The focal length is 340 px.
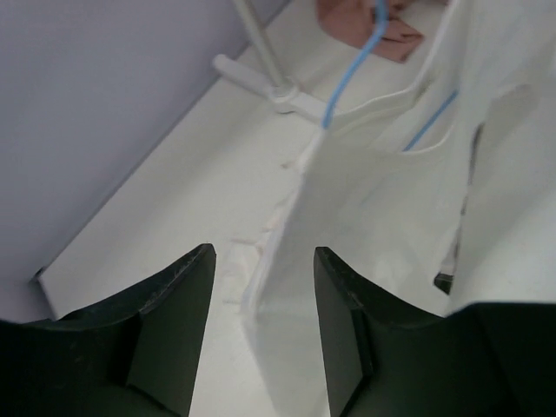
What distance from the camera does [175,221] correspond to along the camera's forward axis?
0.589m

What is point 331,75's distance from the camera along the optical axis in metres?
0.569

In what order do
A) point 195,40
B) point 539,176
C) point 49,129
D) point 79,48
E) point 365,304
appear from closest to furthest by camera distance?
1. point 365,304
2. point 539,176
3. point 79,48
4. point 49,129
5. point 195,40

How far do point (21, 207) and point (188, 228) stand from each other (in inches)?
12.07

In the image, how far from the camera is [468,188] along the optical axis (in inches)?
16.77

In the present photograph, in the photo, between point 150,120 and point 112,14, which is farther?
point 150,120

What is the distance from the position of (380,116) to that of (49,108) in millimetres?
536

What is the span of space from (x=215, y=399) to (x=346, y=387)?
438 mm

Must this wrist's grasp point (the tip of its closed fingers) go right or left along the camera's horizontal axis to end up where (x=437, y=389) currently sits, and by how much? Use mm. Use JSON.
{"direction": "right", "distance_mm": 27}

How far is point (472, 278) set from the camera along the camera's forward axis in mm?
391

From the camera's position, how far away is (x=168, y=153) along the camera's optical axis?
0.655m

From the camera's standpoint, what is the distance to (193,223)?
57.3 cm

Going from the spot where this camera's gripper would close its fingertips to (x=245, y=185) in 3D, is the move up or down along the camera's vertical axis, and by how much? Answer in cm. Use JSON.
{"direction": "up", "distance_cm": 6.3}

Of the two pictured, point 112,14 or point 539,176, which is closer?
point 539,176

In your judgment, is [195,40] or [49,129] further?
[195,40]

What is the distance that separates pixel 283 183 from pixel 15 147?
1.409ft

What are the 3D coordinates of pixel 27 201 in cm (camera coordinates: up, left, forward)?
(2.3, 43.9, 59.5)

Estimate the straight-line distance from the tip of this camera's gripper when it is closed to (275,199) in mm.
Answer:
381

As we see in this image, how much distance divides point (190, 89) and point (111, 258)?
0.358 m

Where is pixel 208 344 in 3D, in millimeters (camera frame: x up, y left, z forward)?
(-188, 95, 488)

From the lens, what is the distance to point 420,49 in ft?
1.706

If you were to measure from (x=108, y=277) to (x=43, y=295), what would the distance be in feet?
0.592

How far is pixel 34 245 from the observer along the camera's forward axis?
65.3 cm

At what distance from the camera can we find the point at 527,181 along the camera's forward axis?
404mm

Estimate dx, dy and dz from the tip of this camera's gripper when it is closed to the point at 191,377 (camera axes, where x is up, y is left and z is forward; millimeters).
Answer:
(-40, 23, -33)

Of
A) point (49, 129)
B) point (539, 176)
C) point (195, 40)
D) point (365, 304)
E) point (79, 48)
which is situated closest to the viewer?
point (365, 304)

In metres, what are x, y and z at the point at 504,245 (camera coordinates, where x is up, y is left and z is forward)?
(-0.037, -0.267, 0.390)
